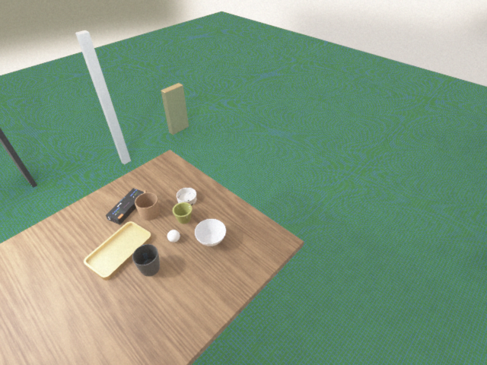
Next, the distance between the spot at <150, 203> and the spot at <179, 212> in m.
~0.134 meters.
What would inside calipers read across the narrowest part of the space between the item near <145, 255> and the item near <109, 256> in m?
~0.044 meters.
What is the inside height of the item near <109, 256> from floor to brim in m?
~0.016 meters.
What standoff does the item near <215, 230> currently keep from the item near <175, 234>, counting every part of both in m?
~0.063 meters.
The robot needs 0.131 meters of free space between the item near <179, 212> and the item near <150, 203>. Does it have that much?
Nope.
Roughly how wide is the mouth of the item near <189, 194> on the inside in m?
~0.075 meters.
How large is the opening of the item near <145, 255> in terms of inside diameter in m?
~0.074 meters.
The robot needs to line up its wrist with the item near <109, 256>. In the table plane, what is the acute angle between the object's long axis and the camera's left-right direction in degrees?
~57 degrees.
